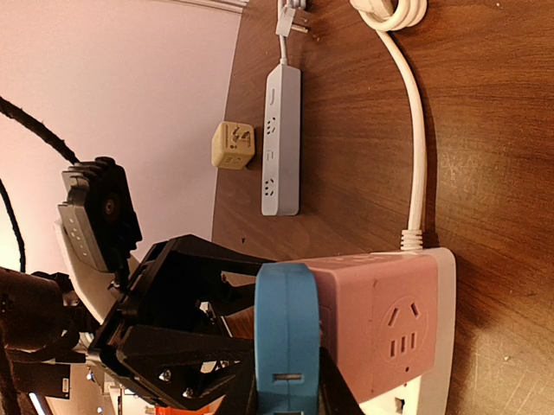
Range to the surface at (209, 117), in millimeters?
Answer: The z-distance from the camera to the surface at (209, 117) is 675 millimeters.
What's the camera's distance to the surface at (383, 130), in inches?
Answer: The camera is separated from the surface at (383, 130) by 8.0 inches.
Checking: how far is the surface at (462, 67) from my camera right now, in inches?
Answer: The distance from the camera to the surface at (462, 67) is 5.4 inches.
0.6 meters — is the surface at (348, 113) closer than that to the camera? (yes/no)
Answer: Yes.
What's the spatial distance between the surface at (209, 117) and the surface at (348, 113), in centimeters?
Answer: The surface at (209, 117) and the surface at (348, 113) sit about 51.1 centimeters from each other.
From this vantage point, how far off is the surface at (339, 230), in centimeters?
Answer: The surface at (339, 230) appears at a camera distance of 24.6 centimeters.
